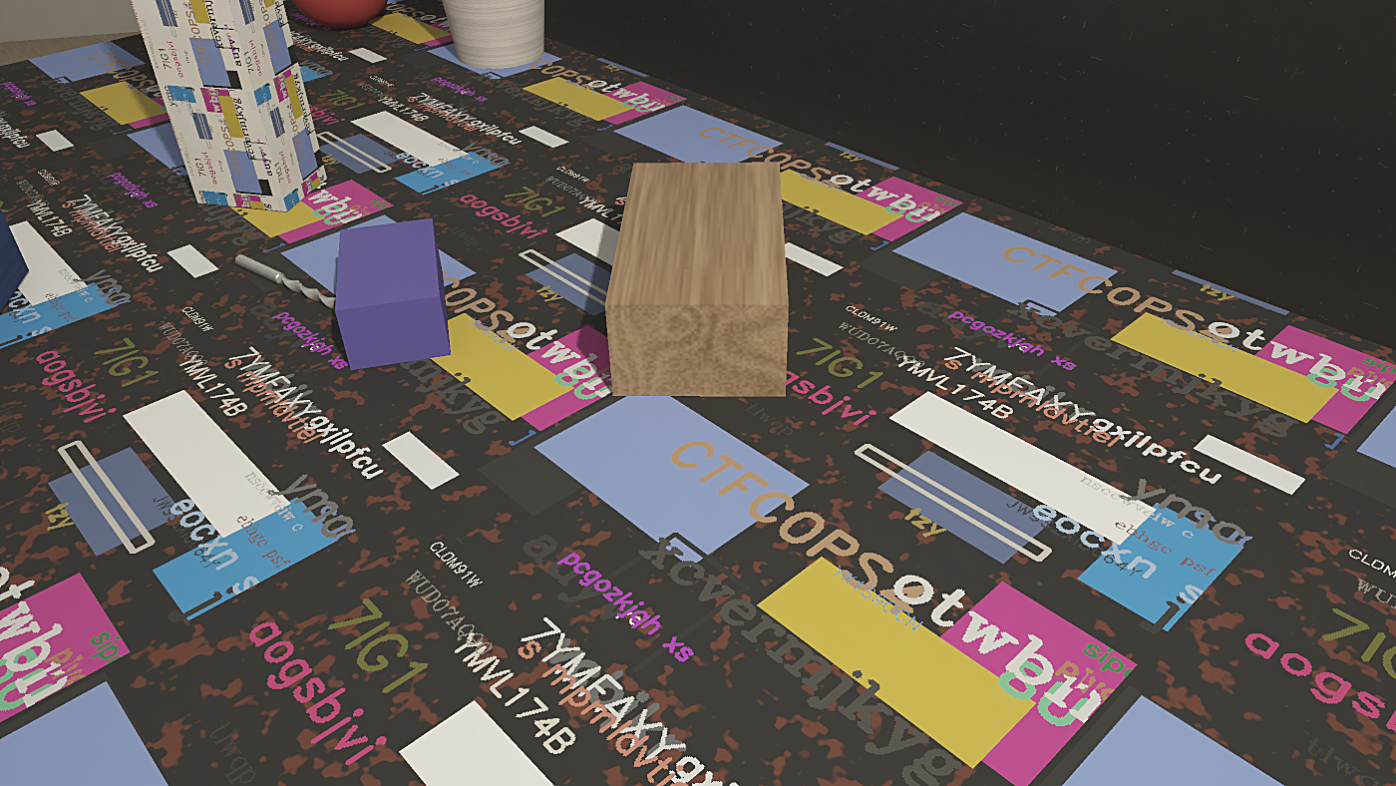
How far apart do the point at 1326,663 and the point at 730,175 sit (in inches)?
10.44

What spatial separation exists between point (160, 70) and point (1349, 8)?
1.590ft

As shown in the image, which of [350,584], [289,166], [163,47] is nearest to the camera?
[350,584]

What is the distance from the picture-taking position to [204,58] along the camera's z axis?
17.73 inches

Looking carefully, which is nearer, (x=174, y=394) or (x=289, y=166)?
(x=174, y=394)

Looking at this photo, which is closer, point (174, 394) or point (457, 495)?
point (457, 495)

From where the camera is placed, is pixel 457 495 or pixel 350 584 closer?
pixel 350 584

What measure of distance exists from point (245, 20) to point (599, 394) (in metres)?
0.234

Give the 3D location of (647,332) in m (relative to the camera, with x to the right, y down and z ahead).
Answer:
(-0.017, -0.020, 0.352)

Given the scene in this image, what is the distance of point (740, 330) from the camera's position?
350 millimetres

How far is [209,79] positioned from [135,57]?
0.274m

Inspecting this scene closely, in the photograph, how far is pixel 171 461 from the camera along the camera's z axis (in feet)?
1.130

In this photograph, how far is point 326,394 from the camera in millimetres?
373

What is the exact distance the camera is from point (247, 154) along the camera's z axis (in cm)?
47.4

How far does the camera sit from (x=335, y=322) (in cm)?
41.1

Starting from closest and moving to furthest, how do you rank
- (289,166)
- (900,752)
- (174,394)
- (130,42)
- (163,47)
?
1. (900,752)
2. (174,394)
3. (163,47)
4. (289,166)
5. (130,42)

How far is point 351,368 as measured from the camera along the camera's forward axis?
1.260ft

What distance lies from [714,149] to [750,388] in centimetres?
21.2

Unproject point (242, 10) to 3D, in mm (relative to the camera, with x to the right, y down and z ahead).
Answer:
(-190, -160, 441)

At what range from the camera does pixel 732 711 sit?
261mm

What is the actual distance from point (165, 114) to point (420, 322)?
31.9 cm

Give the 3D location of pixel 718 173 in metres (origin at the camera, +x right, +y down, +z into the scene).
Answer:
(0.008, -0.089, 0.426)

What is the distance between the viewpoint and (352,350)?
38.0cm
